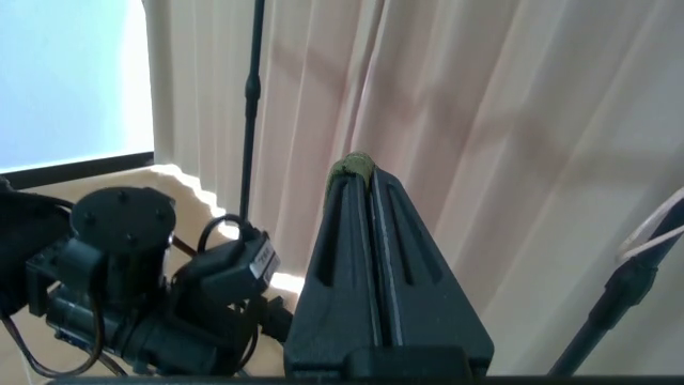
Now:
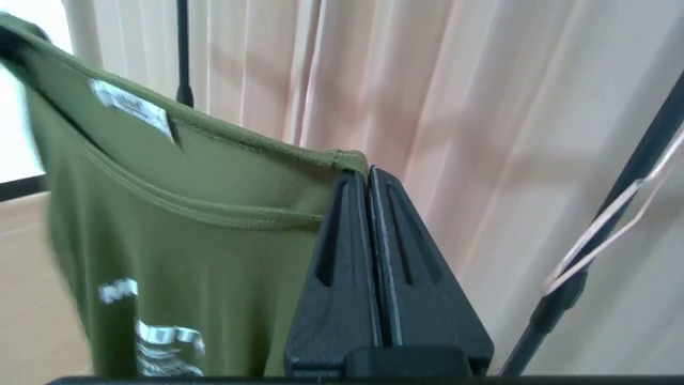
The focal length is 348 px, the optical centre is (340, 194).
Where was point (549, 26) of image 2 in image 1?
[623, 19]
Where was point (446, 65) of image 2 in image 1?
[507, 62]
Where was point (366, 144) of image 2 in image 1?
[418, 140]
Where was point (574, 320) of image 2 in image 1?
[635, 333]
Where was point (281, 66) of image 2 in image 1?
[340, 62]
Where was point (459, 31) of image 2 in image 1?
[522, 27]
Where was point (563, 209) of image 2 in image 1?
[628, 212]
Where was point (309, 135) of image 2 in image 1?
[362, 129]
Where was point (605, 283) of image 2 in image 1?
[674, 296]
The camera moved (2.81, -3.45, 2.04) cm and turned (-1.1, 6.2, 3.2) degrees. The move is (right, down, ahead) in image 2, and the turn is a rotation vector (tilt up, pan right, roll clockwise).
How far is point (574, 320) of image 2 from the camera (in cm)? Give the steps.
In image 1: (635, 333)
Lens distortion: small
Corrected for the turn = (635, 333) rotated by (1.1, -6.2, -3.2) degrees = (580, 300)
Shift in y = 300 - 320 = -20 px
Pixels from centre = 300 - 194 = 106 px
Depth = (focal length * move down - pixels from centre * move ahead) / shift = (348 * (-3.45) - 106 * 2.04) / (-20) = (-1200.6 - 216.24) / (-20) = -1416.84 / (-20) = 70.8 cm
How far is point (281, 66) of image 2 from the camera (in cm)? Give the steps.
In image 1: (340, 62)
Lens distortion: small
Corrected for the turn = (340, 62) rotated by (1.1, -6.2, -3.2) degrees = (294, 55)
Shift in x = 294 - 281 = 13 px
Pixels from centre = 294 - 340 = -46 px
Depth = (focal length * move right - pixels from centre * move ahead) / shift = (348 * 2.81 - (-46) * 2.04) / 13 = (977.88 - (-93.84)) / 13 = 1071.72 / 13 = 82.4 cm
